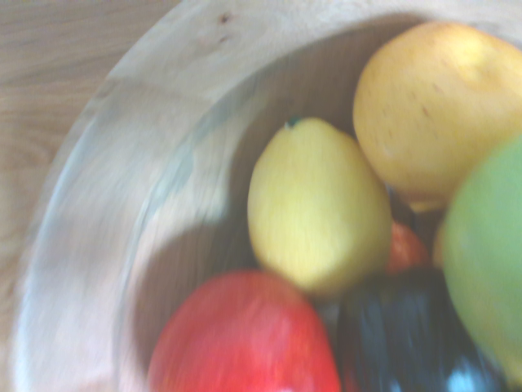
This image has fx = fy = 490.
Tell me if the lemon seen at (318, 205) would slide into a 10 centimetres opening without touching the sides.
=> yes
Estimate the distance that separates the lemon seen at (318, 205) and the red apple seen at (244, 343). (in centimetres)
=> about 6.3 centimetres
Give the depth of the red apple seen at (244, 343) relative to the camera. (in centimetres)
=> about 18.3 centimetres
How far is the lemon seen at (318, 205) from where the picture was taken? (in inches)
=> about 8.1 inches
